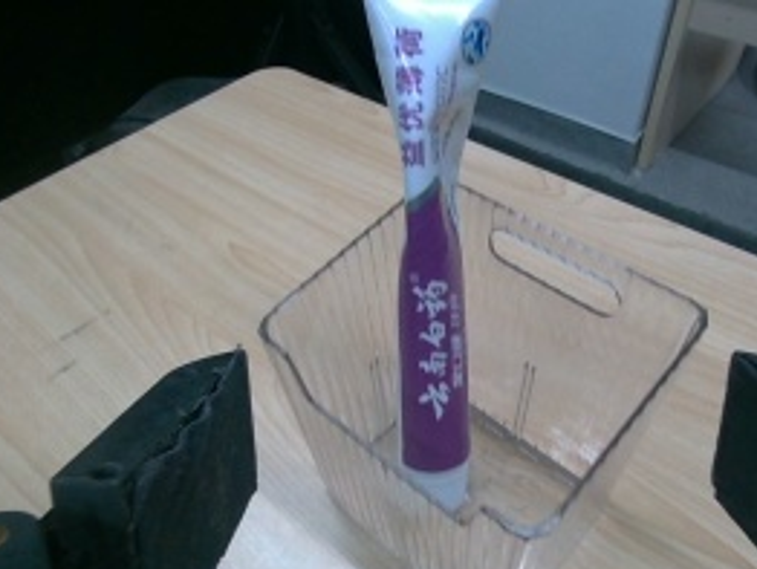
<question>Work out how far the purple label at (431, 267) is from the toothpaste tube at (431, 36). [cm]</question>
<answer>about 6.8 cm</answer>
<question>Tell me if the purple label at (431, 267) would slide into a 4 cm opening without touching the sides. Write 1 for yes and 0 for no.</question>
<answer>1</answer>
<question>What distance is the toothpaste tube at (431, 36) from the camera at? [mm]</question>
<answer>about 174 mm</answer>
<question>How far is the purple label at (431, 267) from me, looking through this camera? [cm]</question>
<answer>about 20.5 cm</answer>
